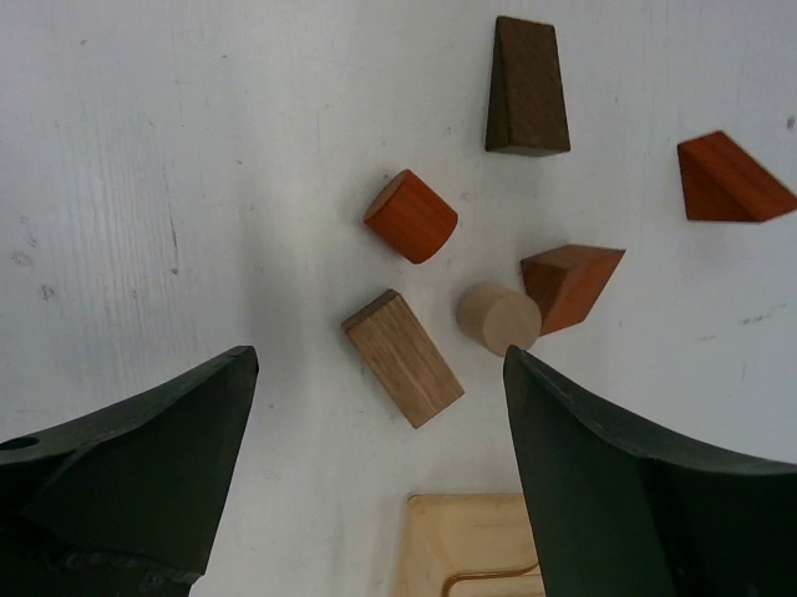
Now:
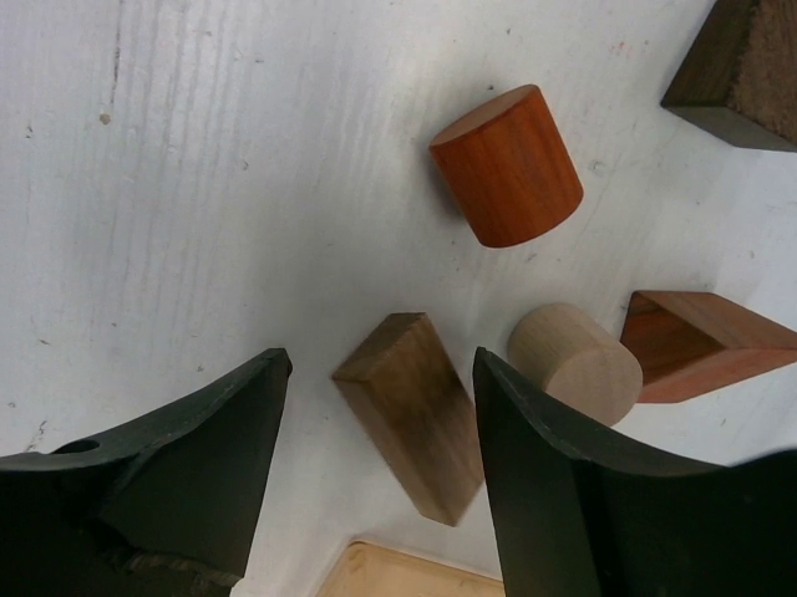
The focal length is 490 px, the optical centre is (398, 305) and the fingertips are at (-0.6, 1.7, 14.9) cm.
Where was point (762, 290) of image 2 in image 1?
[601, 231]
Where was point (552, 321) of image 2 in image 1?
[475, 294]
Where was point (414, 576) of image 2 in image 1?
[464, 509]
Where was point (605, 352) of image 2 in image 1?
[508, 299]
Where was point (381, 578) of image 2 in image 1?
[442, 517]
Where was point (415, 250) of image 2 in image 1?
[378, 283]
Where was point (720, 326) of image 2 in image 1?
[567, 260]
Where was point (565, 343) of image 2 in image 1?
[484, 302]
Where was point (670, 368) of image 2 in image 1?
[553, 297]
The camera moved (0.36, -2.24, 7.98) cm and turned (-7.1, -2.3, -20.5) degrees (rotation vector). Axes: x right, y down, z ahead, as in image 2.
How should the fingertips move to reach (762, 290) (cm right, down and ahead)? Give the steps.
Same point in image 1: (601, 231)
Lens distortion: small
With the camera's turn undone = (601, 231) rotated by (7.1, 2.3, 20.5) degrees = (652, 250)
Parallax in x = 652 - 762 = -110 px
Pixels from centre = 652 - 398 = 254 px
Depth = (focal length × move right - pixels from centre × move ahead) / parallax = (490 × 0.36 - 254 × 7.98) / (-110) = (176.4 - 2026.92) / (-110) = -1850.52 / (-110) = 16.8 cm
Right of the camera ≈ 12.7 cm
Down from the camera ≈ -0.5 cm
Offset = (right, down, depth) - fingertips = (12.7, -0.5, 16.8) - (-0.6, 1.7, 14.9) = (13.3, -2.2, 1.9) cm
Between the fingers? no
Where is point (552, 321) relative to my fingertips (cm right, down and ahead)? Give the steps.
Same point in image 1: (475, 294)
Lens distortion: small
With the camera's turn undone = (475, 294) rotated by (7.1, 2.3, 20.5) degrees = (505, 266)
Parallax in y = 266 - 321 = -55 px
Pixels from centre = 266 - 305 = -39 px
Depth = (focal length × move down - pixels from centre × move ahead) / parallax = (490 × (-2.24) - (-39) × 7.98) / (-55) = (-1097.6 - (-311.22)) / (-55) = -786.38 / (-55) = 14.3 cm
Right of the camera = (x - centre x) × depth / focal length = (552 - 398) × 14.3 / 490 = 4.5 cm
Down from the camera = (y - centre y) × depth / focal length = (321 - 305) × 14.3 / 490 = 0.5 cm
Offset = (right, down, depth) - fingertips = (4.5, 0.5, 14.3) - (-0.6, 1.7, 14.9) = (5.1, -1.2, -0.6) cm
Between the fingers? no
